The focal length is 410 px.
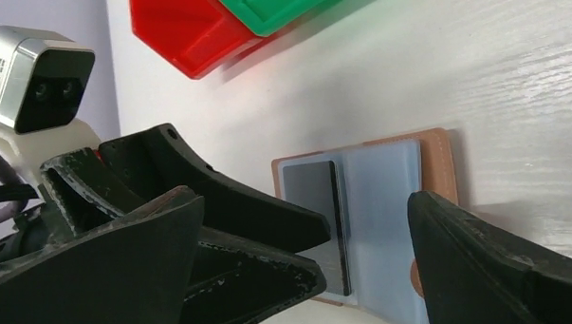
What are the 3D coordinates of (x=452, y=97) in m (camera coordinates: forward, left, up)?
(0.194, -0.082, 0.031)

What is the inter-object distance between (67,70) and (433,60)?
180mm

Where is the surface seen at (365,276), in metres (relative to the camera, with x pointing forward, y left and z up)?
(0.234, -0.046, -0.066)

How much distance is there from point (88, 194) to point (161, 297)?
0.07 m

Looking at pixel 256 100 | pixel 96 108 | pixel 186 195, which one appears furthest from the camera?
pixel 96 108

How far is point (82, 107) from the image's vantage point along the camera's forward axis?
28.82 inches

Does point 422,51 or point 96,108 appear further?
point 96,108

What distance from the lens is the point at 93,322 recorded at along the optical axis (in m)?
0.08

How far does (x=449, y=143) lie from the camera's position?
0.642 ft

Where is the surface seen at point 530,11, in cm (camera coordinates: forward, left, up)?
(16.1, -10.1, 6.2)

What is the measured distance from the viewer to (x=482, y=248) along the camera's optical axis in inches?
3.44

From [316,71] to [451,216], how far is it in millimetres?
186

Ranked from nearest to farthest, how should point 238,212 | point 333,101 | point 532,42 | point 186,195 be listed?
1. point 186,195
2. point 532,42
3. point 238,212
4. point 333,101

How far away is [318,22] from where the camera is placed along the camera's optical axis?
0.887ft

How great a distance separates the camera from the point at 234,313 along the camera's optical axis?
0.18 metres

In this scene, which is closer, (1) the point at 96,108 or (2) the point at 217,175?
(2) the point at 217,175

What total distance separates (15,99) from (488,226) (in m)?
0.19

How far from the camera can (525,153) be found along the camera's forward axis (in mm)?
168

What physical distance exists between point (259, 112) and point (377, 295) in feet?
0.59

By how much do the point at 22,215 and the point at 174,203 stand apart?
134 millimetres

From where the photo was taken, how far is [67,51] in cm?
19.5

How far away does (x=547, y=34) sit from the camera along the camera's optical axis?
0.512 ft

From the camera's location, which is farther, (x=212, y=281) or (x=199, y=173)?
(x=199, y=173)
